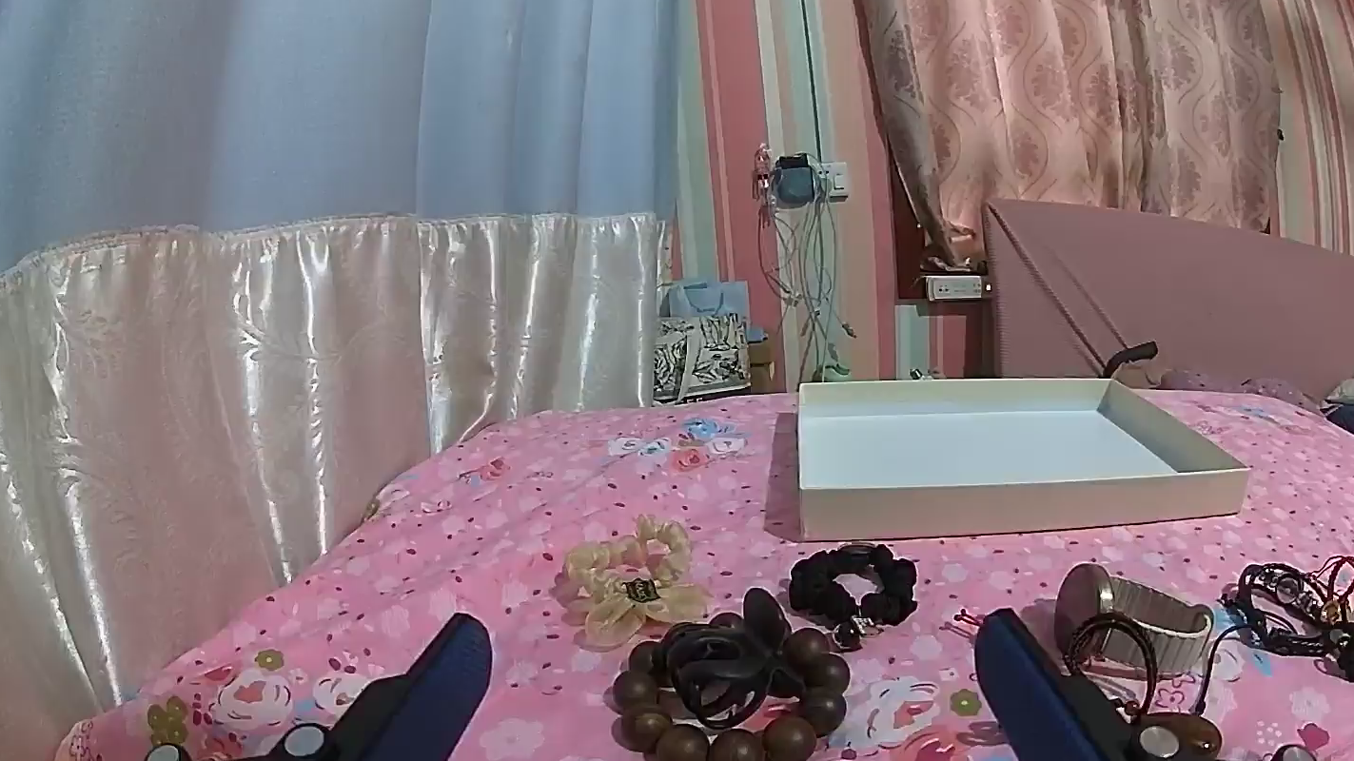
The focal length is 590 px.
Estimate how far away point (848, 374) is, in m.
1.452
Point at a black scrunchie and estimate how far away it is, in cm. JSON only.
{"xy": [816, 593], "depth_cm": 27.3}
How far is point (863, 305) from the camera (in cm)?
141.6
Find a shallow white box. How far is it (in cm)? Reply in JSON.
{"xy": [896, 459], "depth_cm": 44.8}
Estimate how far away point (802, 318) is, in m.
1.441
